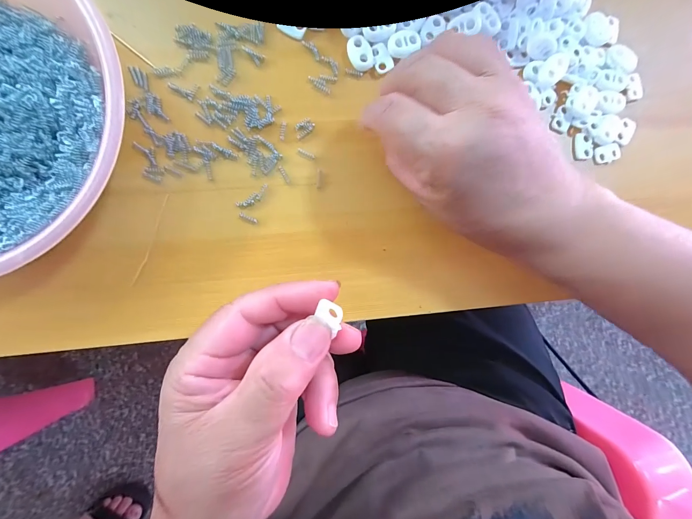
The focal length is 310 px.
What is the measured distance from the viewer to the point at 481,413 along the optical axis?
0.815ft

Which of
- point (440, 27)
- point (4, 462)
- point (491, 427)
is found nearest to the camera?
point (440, 27)

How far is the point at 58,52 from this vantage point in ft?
0.569

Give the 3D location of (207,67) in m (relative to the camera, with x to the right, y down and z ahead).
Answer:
(-0.088, -0.122, 0.198)

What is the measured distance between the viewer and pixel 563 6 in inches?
8.27

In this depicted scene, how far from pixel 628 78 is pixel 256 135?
262 mm

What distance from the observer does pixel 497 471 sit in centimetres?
20.8

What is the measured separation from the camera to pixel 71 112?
169 mm

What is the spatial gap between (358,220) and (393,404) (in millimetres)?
160

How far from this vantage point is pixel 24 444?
680mm

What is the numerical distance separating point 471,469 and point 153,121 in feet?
0.997

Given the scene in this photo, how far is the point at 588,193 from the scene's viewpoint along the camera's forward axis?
0.155 meters

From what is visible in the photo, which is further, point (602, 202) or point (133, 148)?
point (133, 148)

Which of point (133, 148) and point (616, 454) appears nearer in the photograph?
point (133, 148)

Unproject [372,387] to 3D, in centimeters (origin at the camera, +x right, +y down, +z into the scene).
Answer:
(2.4, 11.6, 28.3)

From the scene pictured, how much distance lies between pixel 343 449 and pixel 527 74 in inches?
11.82

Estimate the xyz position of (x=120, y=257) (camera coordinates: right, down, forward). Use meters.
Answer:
(-0.136, -0.001, 0.189)

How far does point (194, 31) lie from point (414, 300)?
0.221m

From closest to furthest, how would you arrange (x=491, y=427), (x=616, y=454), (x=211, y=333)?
(x=211, y=333) < (x=491, y=427) < (x=616, y=454)

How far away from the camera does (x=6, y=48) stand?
173 millimetres

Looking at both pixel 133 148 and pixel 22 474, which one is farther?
pixel 22 474

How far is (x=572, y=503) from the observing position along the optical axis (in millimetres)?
199

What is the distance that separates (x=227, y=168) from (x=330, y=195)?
0.223ft
